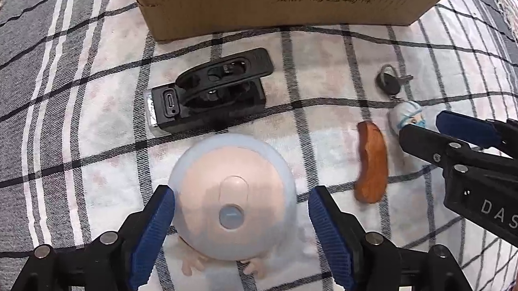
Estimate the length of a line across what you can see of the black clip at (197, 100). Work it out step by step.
Actual span ≈ 6.8 cm
Opposite edges: (150, 115), (260, 81)
Span in the image = √((260 - 150)² + (115 - 81)²) = 115 px
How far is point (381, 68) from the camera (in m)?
0.17
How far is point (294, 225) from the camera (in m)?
0.15
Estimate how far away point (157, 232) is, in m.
0.09
